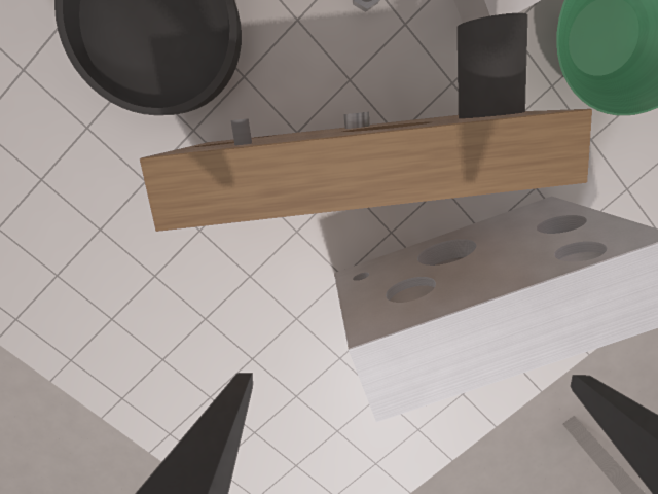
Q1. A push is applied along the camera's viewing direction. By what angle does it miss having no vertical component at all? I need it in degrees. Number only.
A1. 73

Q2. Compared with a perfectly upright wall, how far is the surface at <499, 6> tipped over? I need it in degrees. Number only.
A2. 90

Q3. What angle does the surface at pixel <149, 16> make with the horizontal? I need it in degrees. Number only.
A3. 0

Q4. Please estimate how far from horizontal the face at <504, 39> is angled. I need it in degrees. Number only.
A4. 2

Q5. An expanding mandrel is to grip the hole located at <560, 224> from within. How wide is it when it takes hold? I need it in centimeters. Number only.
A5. 3

